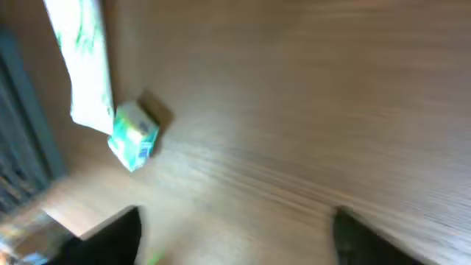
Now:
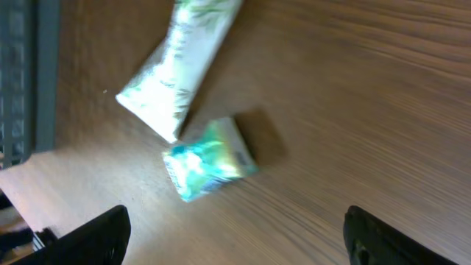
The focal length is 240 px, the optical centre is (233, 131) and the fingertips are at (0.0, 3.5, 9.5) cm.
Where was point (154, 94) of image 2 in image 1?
[88, 105]
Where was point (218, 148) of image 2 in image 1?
[125, 123]
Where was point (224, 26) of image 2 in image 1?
[100, 39]
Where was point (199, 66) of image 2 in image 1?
[102, 70]
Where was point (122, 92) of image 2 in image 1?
[71, 110]
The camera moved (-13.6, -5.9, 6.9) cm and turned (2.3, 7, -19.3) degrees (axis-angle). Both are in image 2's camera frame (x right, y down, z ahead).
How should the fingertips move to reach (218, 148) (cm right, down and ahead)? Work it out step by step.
Same point in image 1: (125, 123)
Lens distortion: small
Without the rotation = (125, 123) rotated by (-2.3, -7, 19.3) degrees = (96, 90)
Shift in x = 96 - 218 = -122 px
Pixels from centre = 96 - 233 = -137 px
Depth = (focal length * move right - pixels from centre * move ahead) / shift = (240 * (-13.6) - (-137) * 6.9) / (-122) = (-3264 - (-945.3)) / (-122) = -2318.7 / (-122) = 19.0 cm
Right of the camera = (x - centre x) * depth / focal length = (218 - 233) * 19.0 / 240 = -1.2 cm
Down from the camera = (y - centre y) * depth / focal length = (148 - 131) * 19.0 / 240 = 1.3 cm
Offset = (right, down, depth) - fingertips = (-1.2, 1.3, 19.0) - (0.0, 3.5, 9.5) = (-1.2, -2.2, 9.5) cm
Between the fingers? no
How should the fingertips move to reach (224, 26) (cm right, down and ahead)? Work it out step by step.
Same point in image 1: (100, 39)
Lens distortion: small
Without the rotation = (100, 39) rotated by (-2.3, -7, 19.3) degrees = (102, -2)
Shift in x = 102 - 224 = -122 px
Pixels from centre = 102 - 233 = -131 px
Depth = (focal length * move right - pixels from centre * move ahead) / shift = (240 * (-13.6) - (-131) * 6.9) / (-122) = (-3264 - (-903.9)) / (-122) = -2360.1 / (-122) = 19.3 cm
Right of the camera ≈ -0.7 cm
Down from the camera ≈ -8.6 cm
Offset = (right, down, depth) - fingertips = (-0.7, -8.6, 19.3) - (0.0, 3.5, 9.5) = (-0.7, -12.1, 9.8) cm
Between the fingers? no
